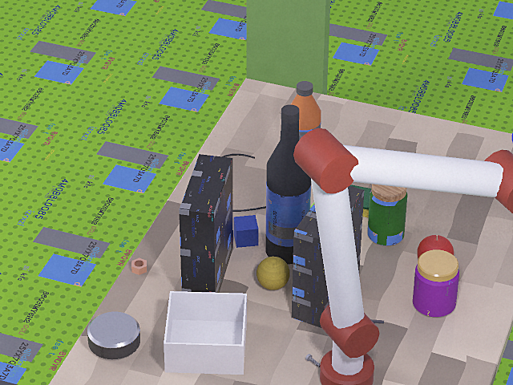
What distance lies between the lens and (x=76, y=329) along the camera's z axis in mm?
3892

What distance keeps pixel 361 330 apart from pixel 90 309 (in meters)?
1.599

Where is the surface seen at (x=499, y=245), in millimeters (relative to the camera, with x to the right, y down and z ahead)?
(428, 92, 2826)

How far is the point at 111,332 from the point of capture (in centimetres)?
259.7

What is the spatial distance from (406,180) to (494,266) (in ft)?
1.889

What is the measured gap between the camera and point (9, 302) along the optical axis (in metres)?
3.965

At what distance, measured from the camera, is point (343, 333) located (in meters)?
2.457

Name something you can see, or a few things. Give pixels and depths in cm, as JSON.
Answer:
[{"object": "jar", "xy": [387, 214], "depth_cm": 277.1}, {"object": "ball", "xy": [272, 273], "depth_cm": 269.4}]

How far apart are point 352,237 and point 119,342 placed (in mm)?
464

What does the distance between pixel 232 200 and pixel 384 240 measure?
282mm

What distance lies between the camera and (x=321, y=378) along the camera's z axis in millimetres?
2544

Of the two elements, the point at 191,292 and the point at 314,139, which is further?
the point at 191,292

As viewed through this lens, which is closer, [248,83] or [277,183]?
[277,183]

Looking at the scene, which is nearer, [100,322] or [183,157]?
[100,322]

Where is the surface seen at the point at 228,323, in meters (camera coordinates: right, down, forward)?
(-0.047, 0.217, 2.661)

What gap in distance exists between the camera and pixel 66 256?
4103 mm

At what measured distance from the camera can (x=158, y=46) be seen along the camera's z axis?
486.3 cm

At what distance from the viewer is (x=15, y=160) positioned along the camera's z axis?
441.4 centimetres
